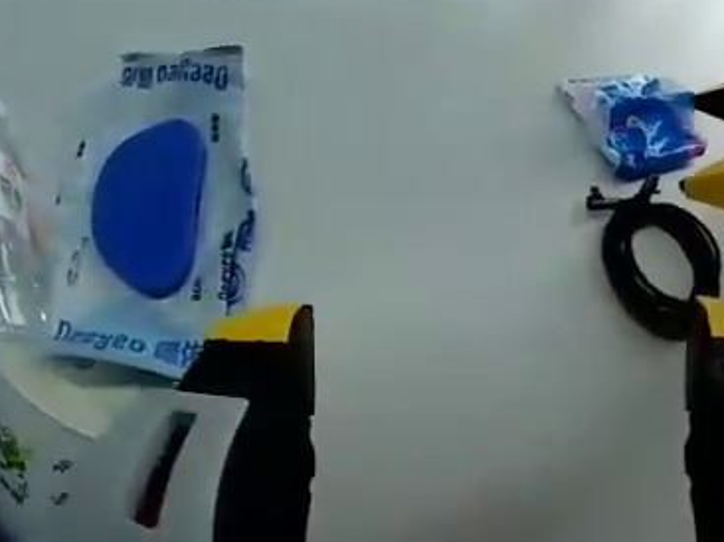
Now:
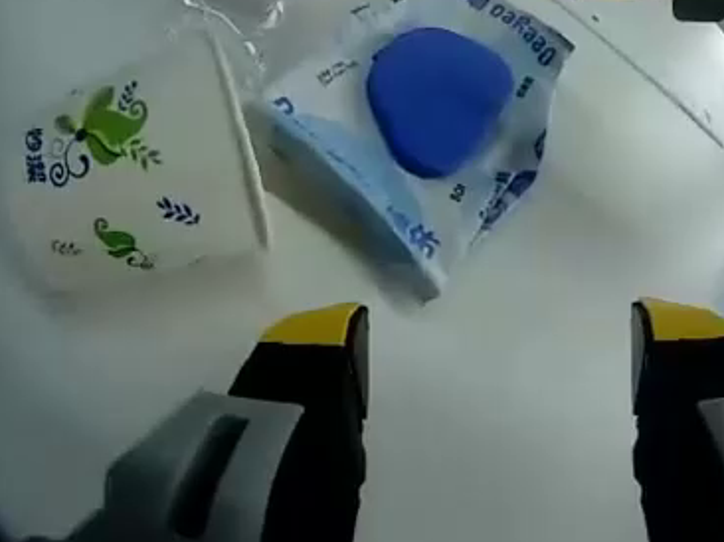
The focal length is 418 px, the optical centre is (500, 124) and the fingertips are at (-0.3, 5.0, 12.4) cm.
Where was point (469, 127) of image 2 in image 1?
[180, 218]
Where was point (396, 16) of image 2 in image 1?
[89, 167]
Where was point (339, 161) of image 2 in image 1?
[113, 342]
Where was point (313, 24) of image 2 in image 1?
[49, 231]
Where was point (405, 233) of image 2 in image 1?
[178, 360]
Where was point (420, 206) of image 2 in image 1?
[179, 324]
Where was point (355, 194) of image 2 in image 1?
[133, 367]
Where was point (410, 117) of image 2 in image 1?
[137, 253]
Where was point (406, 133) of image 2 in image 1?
[140, 271]
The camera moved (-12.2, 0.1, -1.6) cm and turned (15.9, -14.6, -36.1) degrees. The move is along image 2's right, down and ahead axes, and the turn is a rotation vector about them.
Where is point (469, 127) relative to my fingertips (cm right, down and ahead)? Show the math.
Match in image 1: (180, 218)
Lens distortion: too large to triangulate
Depth by eye ≈ 21.8 cm
Right of the camera = (x - centre x) · depth / focal length = (469 - 500) · 21.8 / 418 = -1.6 cm
Down from the camera = (y - centre y) · depth / focal length = (127 - 124) · 21.8 / 418 = 0.2 cm
From the fingertips = (right, down, depth) - fingertips = (-1.6, 0.2, 21.8) - (-0.3, 5.0, 12.4) = (-1.3, -4.8, 9.4) cm
Between the fingers? no
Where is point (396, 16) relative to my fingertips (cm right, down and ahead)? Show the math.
Match in image 1: (89, 167)
Lens distortion: too large to triangulate
Depth by eye ≈ 23.0 cm
Right of the camera ≈ -6.0 cm
Down from the camera ≈ -6.2 cm
From the fingertips = (right, down, depth) - fingertips = (-6.0, -6.2, 23.0) - (-0.3, 5.0, 12.4) = (-5.7, -11.2, 10.6) cm
Between the fingers? no
